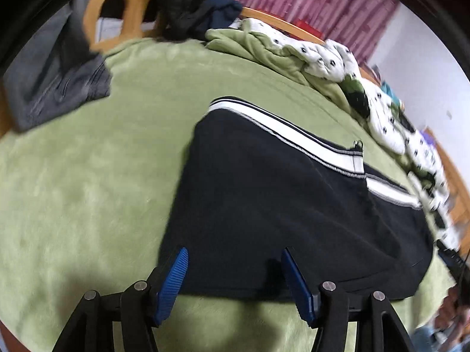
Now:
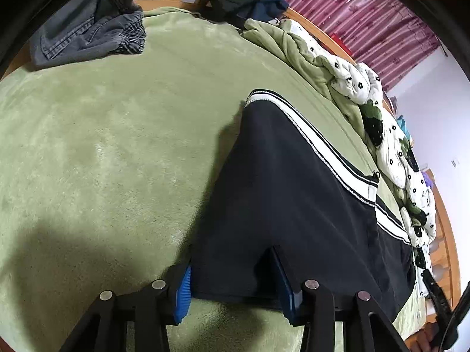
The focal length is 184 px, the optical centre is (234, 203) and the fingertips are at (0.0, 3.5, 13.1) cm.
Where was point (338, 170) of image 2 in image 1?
[314, 151]
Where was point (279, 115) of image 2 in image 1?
[233, 117]
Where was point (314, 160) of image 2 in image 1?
[283, 149]
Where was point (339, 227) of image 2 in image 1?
[321, 207]
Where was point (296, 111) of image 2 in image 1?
[256, 107]
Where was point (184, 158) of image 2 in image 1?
[155, 180]
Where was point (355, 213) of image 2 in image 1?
[342, 188]
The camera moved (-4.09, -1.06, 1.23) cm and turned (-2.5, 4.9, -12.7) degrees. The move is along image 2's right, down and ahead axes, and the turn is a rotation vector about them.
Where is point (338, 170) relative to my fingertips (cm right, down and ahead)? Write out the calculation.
Same point in image 1: (314, 151)
Lens distortion: too large to triangulate
Depth: about 23.0 cm
Right of the camera: about 14.7 cm
Down from the camera: about -4.7 cm
From the fingertips = (right, down, depth) - fingertips = (14.7, -4.7, 23.0) - (0.0, 3.5, 13.1) = (14.7, -8.2, 9.9) cm
If I closed now, would that point be between the fingertips? no
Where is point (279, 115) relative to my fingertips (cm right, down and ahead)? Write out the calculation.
Same point in image 1: (233, 117)
Lens distortion: too large to triangulate
Depth: about 18.0 cm
Right of the camera: about 4.9 cm
Down from the camera: about -9.6 cm
From the fingertips = (right, down, depth) - fingertips = (4.9, -9.6, 18.0) - (0.0, 3.5, 13.1) = (4.9, -13.1, 4.9) cm
If I closed now, would that point be between the fingertips? no
